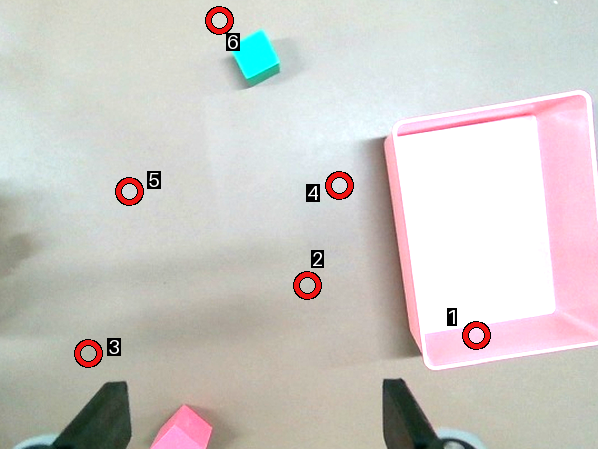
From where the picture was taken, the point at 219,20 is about 0.607 m away.
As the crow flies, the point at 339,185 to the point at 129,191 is 0.310 m.
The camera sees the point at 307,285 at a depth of 0.646 m.
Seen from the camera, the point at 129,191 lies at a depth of 0.628 m.
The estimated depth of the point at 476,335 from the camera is 0.628 m.
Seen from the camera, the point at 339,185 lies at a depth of 0.632 m.
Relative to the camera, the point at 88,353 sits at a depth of 0.650 m.
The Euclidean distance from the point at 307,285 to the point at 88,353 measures 0.356 m.
